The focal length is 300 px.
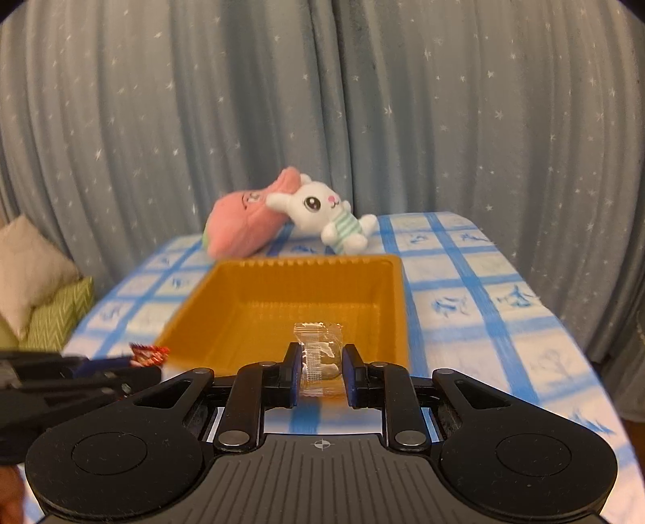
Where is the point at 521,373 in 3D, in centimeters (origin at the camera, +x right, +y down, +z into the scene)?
(22.1, 10.5, 26.9)

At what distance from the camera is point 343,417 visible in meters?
0.271

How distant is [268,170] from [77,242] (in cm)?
82.4

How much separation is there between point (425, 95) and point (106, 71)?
919 millimetres

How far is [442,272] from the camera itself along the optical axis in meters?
0.461

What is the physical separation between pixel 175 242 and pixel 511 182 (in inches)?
36.74

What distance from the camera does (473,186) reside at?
0.715m

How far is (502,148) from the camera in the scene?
627 millimetres

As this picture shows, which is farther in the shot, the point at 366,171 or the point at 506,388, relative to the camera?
the point at 366,171

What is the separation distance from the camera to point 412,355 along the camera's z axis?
32.7cm

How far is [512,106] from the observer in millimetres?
553

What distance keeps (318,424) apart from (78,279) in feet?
3.884

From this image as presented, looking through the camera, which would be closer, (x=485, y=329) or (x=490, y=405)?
(x=490, y=405)

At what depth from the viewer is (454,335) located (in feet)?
1.117

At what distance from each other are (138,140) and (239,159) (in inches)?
12.84

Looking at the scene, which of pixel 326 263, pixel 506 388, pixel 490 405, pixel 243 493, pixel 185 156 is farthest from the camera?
pixel 185 156

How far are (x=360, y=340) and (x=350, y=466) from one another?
314mm

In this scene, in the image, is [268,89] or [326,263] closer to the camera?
[326,263]

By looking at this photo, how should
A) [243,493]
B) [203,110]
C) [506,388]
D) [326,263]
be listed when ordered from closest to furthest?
[243,493] → [506,388] → [326,263] → [203,110]

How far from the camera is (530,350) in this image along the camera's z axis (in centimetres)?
29.2

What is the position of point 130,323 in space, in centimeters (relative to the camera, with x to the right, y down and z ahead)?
(-33.3, 7.8, 44.4)

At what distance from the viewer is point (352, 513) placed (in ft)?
0.123

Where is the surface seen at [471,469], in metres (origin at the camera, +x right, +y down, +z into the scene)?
(0.028, 0.036, 0.044)
